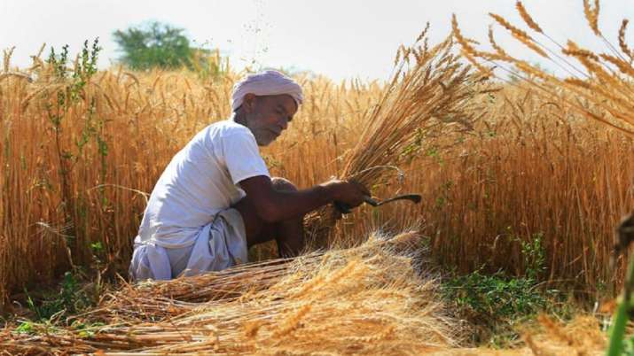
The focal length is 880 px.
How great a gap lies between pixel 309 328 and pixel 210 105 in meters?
3.06

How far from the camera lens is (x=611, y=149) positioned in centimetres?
343

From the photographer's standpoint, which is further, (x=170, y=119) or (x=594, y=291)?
(x=170, y=119)

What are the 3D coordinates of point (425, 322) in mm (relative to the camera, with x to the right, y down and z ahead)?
(241, 323, 1960)

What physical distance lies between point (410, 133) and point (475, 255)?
813 millimetres

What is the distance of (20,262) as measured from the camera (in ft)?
11.6

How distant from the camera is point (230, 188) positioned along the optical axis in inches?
129

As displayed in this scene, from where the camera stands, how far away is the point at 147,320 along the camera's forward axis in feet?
8.18

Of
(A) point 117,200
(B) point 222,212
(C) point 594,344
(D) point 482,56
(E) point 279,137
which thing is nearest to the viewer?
(C) point 594,344

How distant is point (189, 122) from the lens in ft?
15.0

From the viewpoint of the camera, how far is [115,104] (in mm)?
4176

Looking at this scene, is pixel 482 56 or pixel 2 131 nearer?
pixel 482 56

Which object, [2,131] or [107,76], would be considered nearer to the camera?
[2,131]

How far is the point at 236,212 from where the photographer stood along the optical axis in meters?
3.25

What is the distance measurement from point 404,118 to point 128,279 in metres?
1.33

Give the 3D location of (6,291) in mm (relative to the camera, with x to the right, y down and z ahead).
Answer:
(-1218, 447, 3449)

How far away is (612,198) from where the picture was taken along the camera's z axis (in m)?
3.30

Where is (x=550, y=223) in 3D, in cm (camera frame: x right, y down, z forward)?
(100, 20, 378)

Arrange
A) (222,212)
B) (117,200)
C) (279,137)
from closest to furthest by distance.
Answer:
(222,212)
(117,200)
(279,137)

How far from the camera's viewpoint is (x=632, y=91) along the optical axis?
205cm

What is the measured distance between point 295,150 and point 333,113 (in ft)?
3.36

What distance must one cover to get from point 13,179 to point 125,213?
527 mm

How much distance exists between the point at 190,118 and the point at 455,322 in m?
2.08
